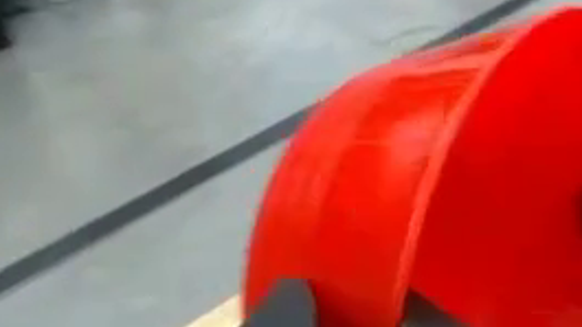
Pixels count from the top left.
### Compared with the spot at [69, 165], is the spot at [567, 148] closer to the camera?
yes

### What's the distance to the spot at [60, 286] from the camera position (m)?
1.76 m

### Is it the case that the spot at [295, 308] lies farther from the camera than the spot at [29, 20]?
no

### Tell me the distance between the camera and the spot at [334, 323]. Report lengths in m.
0.10 m

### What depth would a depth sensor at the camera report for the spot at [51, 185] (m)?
2.06 m

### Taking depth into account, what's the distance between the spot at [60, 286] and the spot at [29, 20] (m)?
1.45 m

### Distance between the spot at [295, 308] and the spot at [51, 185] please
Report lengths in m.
2.09 m

